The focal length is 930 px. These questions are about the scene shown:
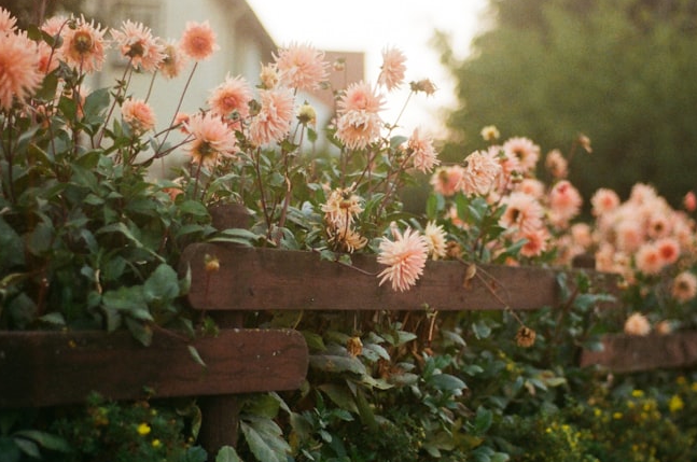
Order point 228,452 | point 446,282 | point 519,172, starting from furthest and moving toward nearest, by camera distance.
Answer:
1. point 519,172
2. point 446,282
3. point 228,452

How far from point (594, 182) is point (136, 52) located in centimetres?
824

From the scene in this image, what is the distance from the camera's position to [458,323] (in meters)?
3.38

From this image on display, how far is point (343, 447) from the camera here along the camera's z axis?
2575 mm

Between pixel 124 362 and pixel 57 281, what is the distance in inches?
9.9

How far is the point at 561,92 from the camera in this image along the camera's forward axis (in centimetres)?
1008

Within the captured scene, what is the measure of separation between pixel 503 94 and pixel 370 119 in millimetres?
8515

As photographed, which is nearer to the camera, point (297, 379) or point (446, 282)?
point (297, 379)

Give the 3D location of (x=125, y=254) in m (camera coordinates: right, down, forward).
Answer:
(-0.52, 0.06, 2.20)

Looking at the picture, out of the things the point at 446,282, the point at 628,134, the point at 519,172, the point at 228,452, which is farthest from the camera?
the point at 628,134

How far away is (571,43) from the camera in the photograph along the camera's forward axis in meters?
10.2

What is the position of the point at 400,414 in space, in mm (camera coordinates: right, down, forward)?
(153, 541, 2734)

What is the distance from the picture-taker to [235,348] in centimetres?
223

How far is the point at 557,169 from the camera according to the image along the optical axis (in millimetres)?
4516

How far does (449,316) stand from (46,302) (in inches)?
61.5

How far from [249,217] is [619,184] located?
8.51m

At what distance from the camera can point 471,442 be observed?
9.63 feet

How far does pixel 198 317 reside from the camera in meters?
2.21

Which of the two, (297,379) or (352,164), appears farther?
(352,164)

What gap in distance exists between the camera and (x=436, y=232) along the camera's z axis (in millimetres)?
2878

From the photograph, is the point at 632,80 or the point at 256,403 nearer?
the point at 256,403

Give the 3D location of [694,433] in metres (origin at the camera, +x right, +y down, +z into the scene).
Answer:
(1.67, 0.98, 4.36)

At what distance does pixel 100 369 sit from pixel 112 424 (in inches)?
5.0
